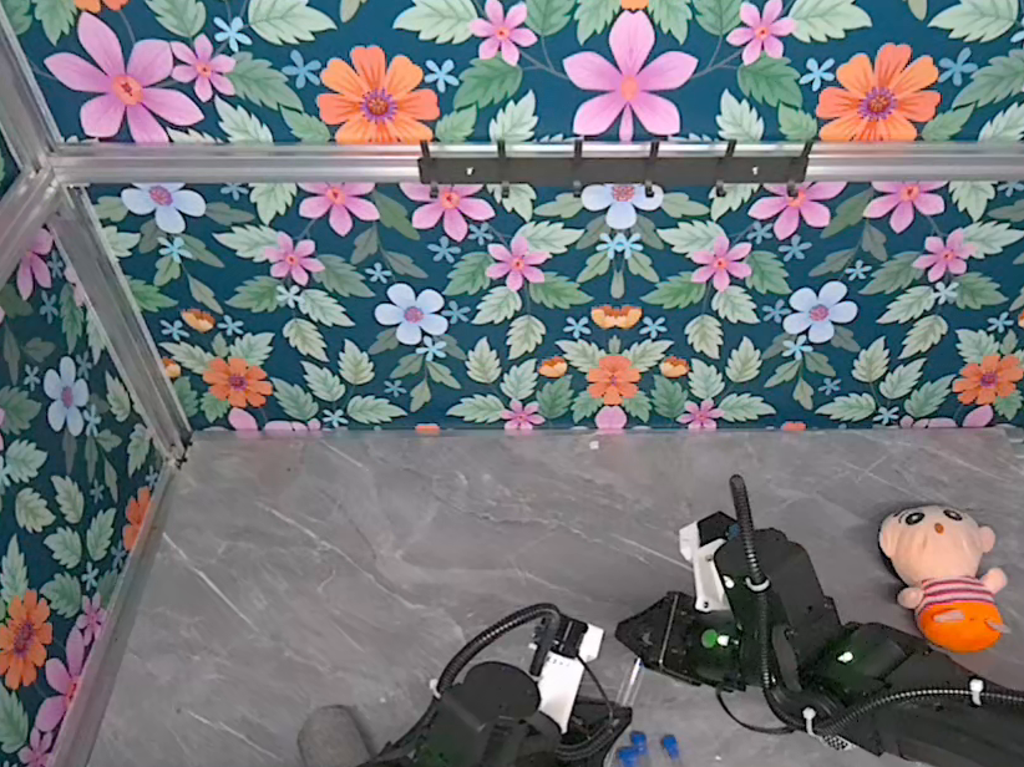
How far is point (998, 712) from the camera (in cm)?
55.0
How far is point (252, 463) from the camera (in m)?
1.203
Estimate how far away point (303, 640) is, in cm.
103.4
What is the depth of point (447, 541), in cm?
112.5
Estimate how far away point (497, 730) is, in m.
0.630
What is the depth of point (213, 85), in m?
0.902
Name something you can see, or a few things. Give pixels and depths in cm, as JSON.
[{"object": "metal hook rail", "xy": [501, 169], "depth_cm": 93.9}]
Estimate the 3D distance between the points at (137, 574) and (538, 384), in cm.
56.2
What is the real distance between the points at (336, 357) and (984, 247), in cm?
79.4
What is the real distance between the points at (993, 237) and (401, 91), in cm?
67.2
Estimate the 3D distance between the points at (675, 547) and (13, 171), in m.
0.817
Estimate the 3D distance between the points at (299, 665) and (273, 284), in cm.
44.9
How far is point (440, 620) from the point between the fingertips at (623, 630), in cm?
28.5
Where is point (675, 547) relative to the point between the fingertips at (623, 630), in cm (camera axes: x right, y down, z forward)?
8.1, -6.9, 26.6
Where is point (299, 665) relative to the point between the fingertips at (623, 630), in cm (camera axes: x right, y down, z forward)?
-34.9, 5.9, 16.9
